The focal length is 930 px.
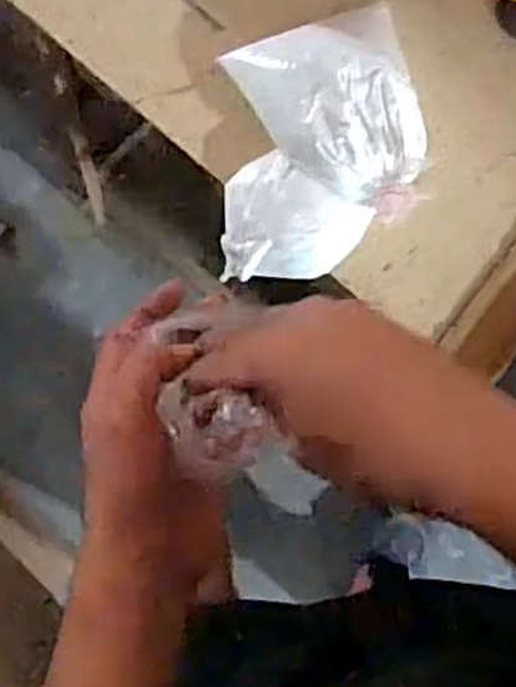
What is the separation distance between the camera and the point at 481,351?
2.104ft

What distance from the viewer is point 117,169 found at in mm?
1390

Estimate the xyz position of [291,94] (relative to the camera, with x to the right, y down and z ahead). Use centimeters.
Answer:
(2.2, -16.6, 60.5)

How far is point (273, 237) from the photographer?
62.3 centimetres

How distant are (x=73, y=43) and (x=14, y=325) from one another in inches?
32.32

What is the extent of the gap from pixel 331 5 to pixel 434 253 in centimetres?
19.8

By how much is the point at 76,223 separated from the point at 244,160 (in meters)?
0.80

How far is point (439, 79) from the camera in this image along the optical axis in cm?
66.1

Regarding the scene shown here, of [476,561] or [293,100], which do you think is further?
[293,100]

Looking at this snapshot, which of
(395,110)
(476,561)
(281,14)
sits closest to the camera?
(476,561)

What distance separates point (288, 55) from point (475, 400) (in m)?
0.29

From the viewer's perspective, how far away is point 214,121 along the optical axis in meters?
0.64

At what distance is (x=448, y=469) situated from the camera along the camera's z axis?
43.4 cm

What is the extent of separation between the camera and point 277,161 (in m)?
0.62

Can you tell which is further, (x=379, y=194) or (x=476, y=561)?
(x=379, y=194)

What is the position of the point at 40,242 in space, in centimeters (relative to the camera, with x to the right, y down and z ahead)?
(-33.0, -15.5, 139.9)

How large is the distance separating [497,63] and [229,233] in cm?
23.4

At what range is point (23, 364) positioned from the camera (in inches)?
55.75

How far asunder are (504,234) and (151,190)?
2.781 ft

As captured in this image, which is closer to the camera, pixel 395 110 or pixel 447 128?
pixel 395 110

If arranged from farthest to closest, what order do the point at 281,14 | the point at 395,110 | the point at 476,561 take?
the point at 281,14, the point at 395,110, the point at 476,561

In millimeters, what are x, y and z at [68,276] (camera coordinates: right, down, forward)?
(-288, -104, 1406)

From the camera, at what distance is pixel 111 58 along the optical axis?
0.65 meters
